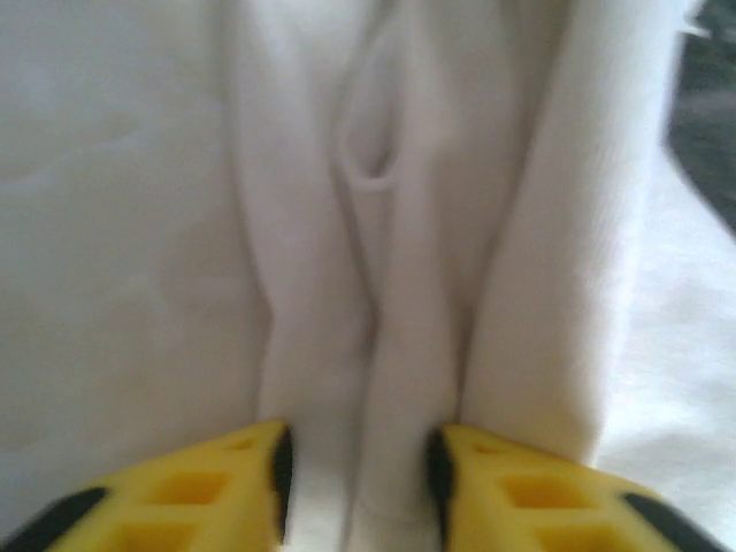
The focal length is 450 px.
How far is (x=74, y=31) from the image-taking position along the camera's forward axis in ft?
0.23

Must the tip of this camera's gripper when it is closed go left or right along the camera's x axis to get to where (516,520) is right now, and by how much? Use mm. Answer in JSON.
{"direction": "right", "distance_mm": 19}

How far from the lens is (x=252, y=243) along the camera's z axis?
9.0 centimetres

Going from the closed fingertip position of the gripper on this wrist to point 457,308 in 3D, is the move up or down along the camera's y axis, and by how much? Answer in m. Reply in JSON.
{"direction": "up", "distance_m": 0.028}

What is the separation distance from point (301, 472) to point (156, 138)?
0.231 feet

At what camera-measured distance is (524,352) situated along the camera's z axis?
8.1cm

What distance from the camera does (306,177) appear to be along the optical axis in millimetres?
95

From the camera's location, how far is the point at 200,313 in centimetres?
8.5

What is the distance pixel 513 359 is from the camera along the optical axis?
0.08 metres

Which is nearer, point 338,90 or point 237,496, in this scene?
point 237,496

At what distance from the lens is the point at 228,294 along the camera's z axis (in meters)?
0.09

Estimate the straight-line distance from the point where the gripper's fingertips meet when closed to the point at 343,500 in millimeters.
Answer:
13

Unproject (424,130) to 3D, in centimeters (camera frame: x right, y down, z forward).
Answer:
(1.3, -3.0, 9.2)

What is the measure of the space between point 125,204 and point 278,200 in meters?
0.03

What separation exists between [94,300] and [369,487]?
62 mm

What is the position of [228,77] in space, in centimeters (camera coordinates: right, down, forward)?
(-2.5, -3.8, 8.4)

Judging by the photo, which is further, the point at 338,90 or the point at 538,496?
the point at 338,90

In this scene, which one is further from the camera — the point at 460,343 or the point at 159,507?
the point at 460,343

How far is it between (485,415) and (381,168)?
54 mm

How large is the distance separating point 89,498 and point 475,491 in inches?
2.18

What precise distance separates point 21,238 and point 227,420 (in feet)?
0.16

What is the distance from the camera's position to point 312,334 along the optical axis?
97mm

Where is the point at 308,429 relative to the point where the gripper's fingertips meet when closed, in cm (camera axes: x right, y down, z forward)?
(-1.2, -0.3, 0.1)

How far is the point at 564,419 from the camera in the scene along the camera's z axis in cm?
7.7

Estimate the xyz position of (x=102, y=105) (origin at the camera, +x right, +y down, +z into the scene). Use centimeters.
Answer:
(-4.2, -2.9, 7.3)
